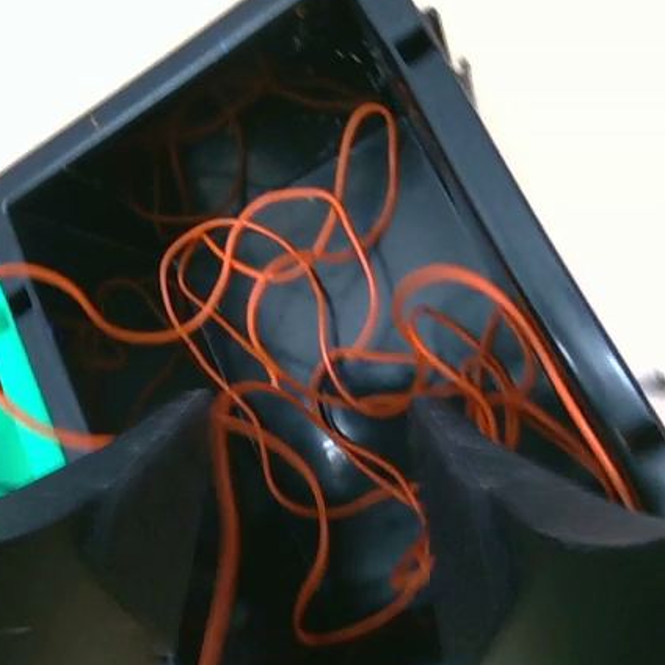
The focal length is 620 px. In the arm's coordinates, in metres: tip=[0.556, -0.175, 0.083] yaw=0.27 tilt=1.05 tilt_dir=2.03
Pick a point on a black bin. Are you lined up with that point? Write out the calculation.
Black bin: pixel (334, 30)
Going straight down, the gripper lands at: (361, 405)
Error right in the image ≈ 0.011 m, after correcting for the viewing angle (in raw pixels, the point is left of the landing spot)
Error up in the image ≈ 0.089 m
Image right, in the arm's axes = (cos(yaw), sin(yaw)) = (cos(0.27), sin(0.27)) = (0.964, 0.267)
Image up, in the arm's axes = (-sin(yaw), cos(yaw)) = (-0.267, 0.964)
Move = error right * image right + error up * image up = 0.011 * (0.964, 0.267) + 0.089 * (-0.267, 0.964) = (-0.013, 0.089) m
Target = tip + move = (0.556, -0.175) + (-0.013, 0.089) = (0.543, -0.086) m
Distance to move = sqrt((-0.013)^2 + 0.089^2) = 0.090 m
Lined up (within 0.02 m)? 0.090 >= 0.02, so no
